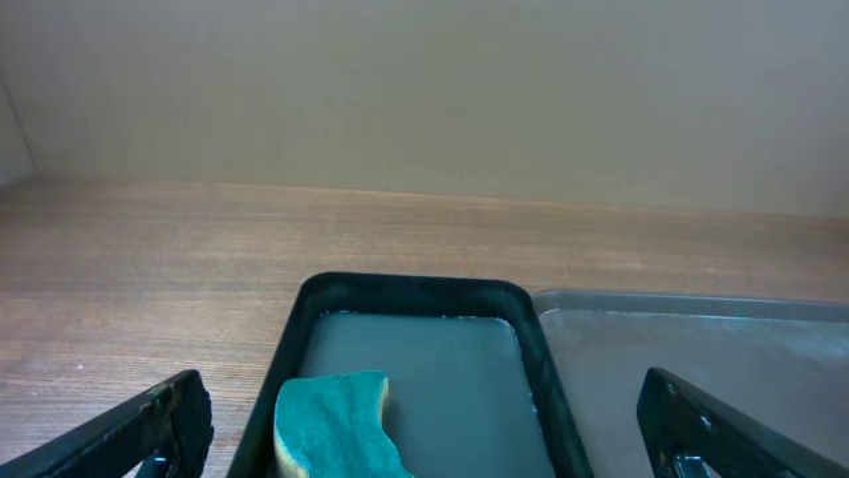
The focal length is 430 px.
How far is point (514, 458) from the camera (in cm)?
26.9
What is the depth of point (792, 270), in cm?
50.3
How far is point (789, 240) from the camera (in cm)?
57.0
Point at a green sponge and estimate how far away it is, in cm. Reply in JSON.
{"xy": [332, 440], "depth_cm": 23.9}
